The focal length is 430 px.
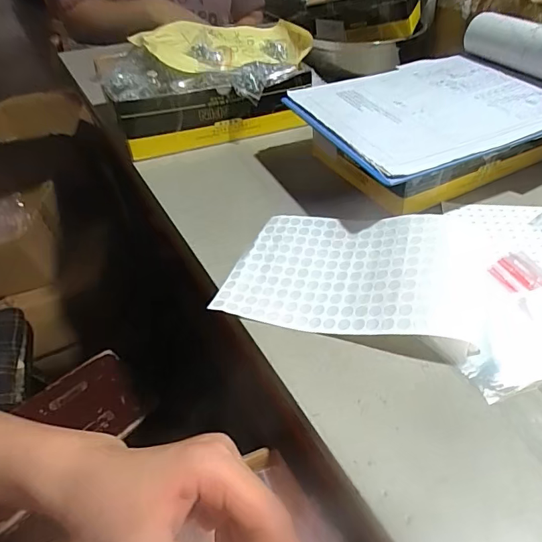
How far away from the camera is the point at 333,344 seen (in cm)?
32.2

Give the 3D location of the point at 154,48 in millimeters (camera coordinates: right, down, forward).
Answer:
(-140, -277, 568)

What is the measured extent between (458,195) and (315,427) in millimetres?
322

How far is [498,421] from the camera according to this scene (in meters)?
0.26

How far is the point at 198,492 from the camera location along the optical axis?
22.7 centimetres

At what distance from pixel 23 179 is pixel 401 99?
1167 mm

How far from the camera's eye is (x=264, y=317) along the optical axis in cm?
35.3

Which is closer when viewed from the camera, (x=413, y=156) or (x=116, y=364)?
(x=413, y=156)

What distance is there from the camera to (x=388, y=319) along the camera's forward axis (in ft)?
1.02

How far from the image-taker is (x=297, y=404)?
0.950 ft

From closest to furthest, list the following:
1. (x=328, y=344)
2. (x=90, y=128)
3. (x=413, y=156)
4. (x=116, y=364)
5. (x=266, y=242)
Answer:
(x=328, y=344), (x=413, y=156), (x=266, y=242), (x=116, y=364), (x=90, y=128)

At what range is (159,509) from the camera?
0.726ft

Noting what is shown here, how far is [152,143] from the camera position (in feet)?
1.86

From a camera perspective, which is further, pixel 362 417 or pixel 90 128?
pixel 90 128

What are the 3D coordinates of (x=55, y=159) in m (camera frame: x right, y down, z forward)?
(-0.572, -0.304, 1.271)

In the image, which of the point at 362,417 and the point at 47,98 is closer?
the point at 362,417

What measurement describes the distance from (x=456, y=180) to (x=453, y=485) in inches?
12.60

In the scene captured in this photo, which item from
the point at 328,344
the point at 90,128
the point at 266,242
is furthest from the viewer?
the point at 90,128

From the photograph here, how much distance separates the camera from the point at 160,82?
1.802 feet

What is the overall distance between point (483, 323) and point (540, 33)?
386 mm

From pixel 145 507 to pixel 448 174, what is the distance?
39.0cm

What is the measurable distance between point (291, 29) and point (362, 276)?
48.9 cm

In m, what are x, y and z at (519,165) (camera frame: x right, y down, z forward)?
(0.302, -0.127, 0.486)
